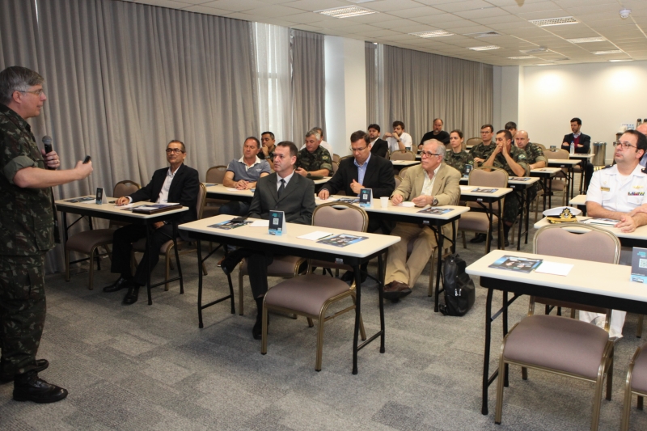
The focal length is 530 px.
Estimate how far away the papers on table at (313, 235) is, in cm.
330.3
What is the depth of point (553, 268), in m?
2.479
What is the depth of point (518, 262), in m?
2.545
